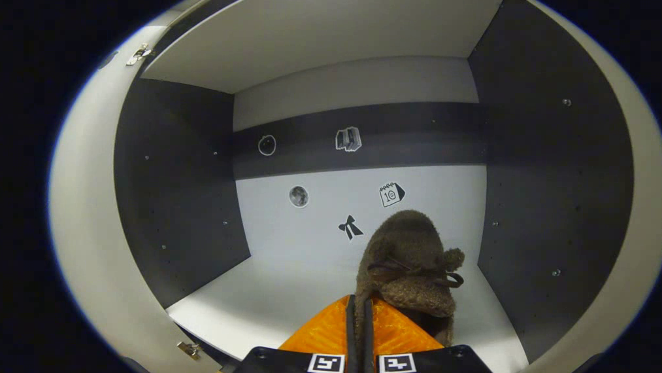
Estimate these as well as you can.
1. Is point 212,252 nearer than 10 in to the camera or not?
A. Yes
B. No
B
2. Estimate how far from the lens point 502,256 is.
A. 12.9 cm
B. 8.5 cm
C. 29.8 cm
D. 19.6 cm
D
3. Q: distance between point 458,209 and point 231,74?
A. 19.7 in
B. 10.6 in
A
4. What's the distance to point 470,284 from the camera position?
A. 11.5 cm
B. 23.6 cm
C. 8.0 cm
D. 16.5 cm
B
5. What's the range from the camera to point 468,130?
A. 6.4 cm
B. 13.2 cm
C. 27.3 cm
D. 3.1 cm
C
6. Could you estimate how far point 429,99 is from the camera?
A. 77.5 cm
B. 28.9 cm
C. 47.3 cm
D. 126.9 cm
B
